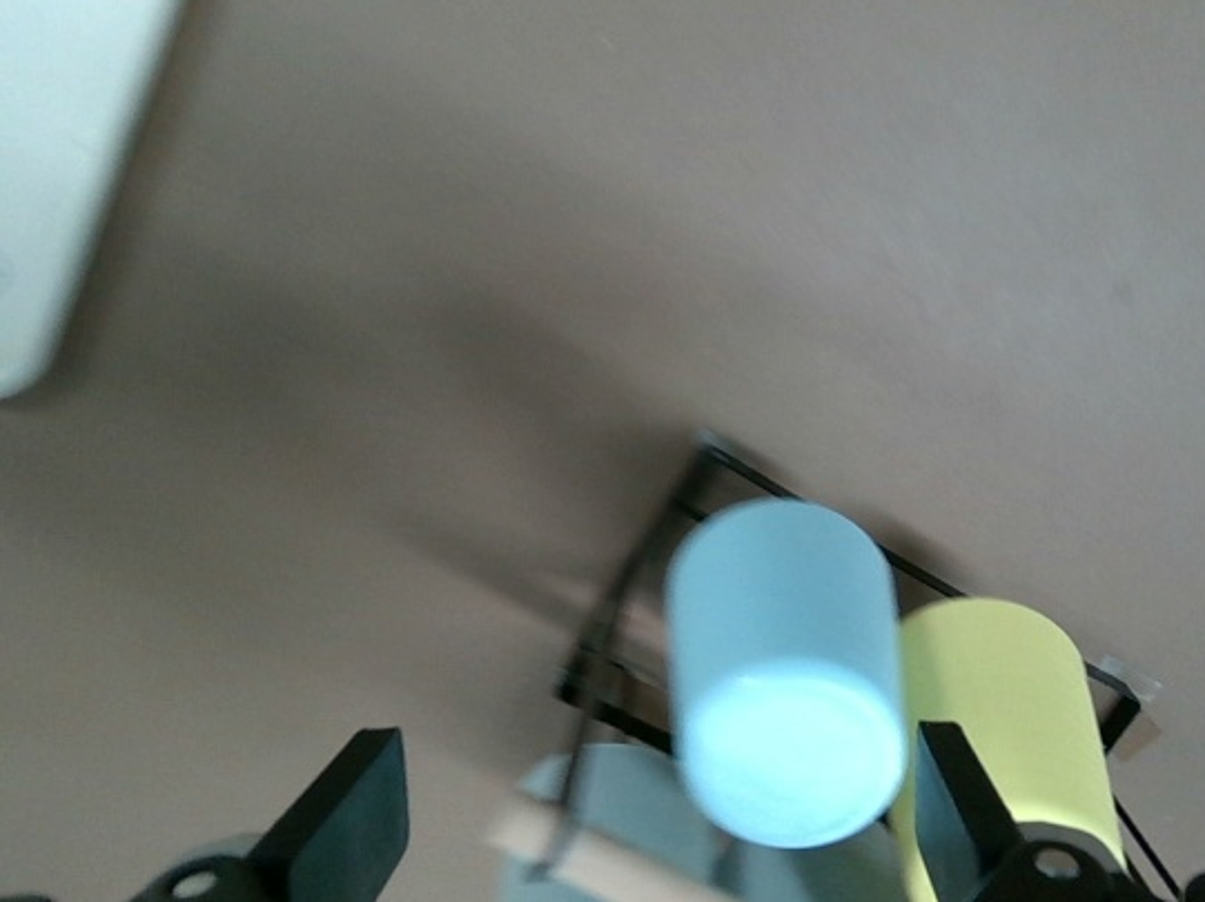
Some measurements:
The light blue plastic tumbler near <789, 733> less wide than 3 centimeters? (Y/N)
N
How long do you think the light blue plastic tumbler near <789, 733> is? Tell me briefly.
Around 10.1 centimeters long.
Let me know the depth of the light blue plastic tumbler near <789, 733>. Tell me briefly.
22.0 centimeters, roughly.
